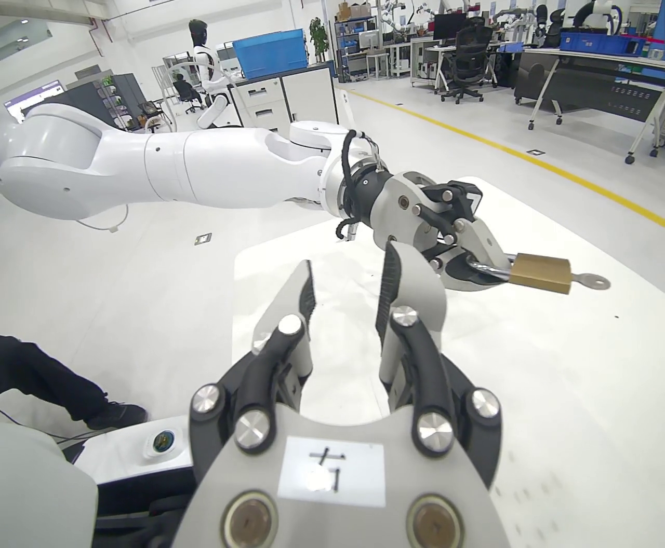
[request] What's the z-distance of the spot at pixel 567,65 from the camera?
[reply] About 2.212 m.
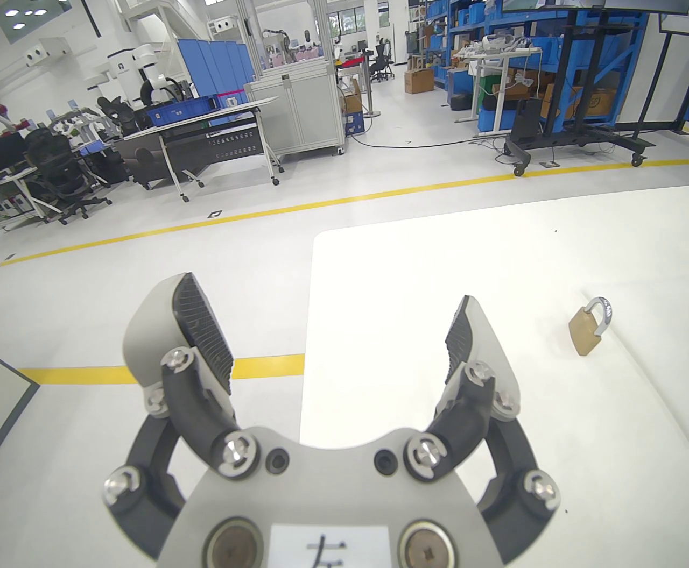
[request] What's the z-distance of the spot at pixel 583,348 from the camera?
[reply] About 0.266 m.
